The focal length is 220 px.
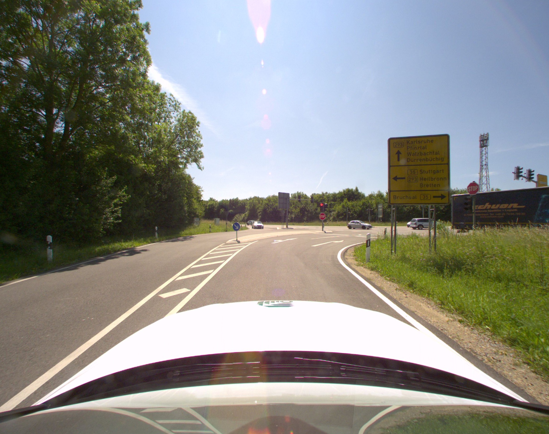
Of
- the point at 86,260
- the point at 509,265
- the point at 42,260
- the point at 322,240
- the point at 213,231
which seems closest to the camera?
the point at 509,265

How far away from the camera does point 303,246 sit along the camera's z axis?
12.2 meters

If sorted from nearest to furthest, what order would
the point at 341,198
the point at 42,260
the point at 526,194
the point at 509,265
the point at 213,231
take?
the point at 509,265 < the point at 42,260 < the point at 526,194 < the point at 213,231 < the point at 341,198

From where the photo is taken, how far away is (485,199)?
19.6 m

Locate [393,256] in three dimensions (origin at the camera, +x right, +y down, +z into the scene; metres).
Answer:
(4.16, 1.37, 7.76)

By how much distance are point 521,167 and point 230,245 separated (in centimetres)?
2912

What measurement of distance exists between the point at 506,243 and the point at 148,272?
32.4ft

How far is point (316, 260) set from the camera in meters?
7.87

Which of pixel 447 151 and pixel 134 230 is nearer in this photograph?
pixel 447 151

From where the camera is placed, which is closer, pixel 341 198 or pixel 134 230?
pixel 134 230

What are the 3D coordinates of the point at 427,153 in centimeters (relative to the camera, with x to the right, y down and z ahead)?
(552, -225, 802)

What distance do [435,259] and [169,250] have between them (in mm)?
10979

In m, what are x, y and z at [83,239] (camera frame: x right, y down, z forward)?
(-11.40, 1.31, 13.00)

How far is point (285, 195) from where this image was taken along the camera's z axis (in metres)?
42.3

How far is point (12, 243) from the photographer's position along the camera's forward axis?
30.1 ft

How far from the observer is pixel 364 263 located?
7425 mm

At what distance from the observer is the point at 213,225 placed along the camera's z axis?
33.0 m

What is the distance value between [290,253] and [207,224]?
1016 inches

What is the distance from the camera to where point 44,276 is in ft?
20.0

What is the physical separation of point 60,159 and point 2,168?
3.09m

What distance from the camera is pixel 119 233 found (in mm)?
16743

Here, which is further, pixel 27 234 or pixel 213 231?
pixel 213 231

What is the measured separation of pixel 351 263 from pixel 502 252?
155 inches
